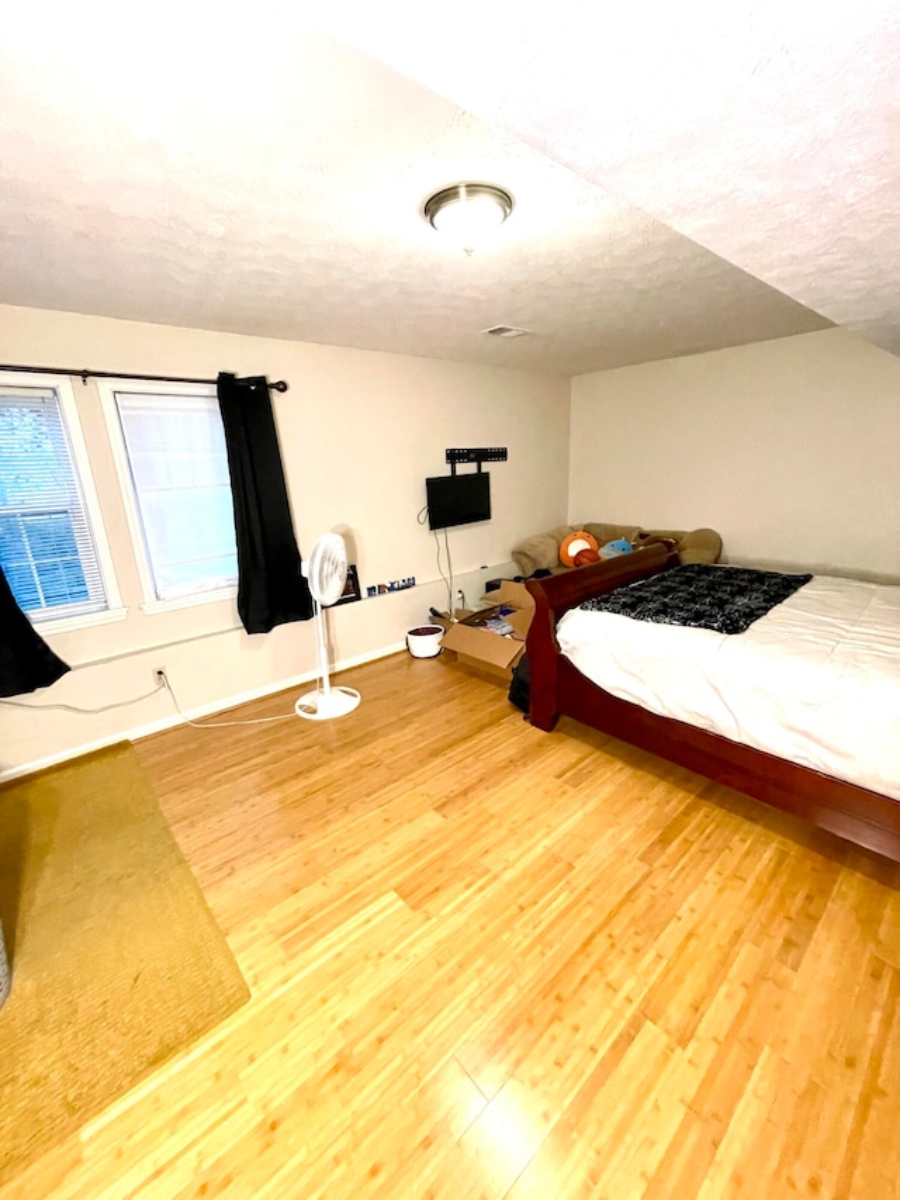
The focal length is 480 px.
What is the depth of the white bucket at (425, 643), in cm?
385.4
